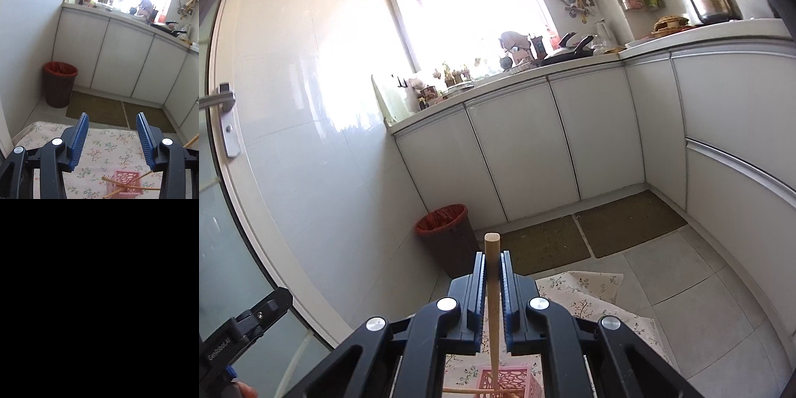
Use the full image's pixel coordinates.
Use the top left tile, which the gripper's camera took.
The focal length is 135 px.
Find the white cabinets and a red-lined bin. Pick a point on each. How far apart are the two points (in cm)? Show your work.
White cabinets: at (122, 62), depth ~ 116.5 cm
Red-lined bin: at (60, 83), depth ~ 89.2 cm
Difference in the image plane ~ 48.9 cm
Depth difference = 116.5 - 89.2 = 27.3 cm
Distance = sqrt(difference in the image plane**2 + depth difference**2) = sqrt(48.9**2 + 27.3**2) = 56.0 cm
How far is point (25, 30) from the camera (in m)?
0.50
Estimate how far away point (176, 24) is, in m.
1.23
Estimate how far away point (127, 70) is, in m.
1.20
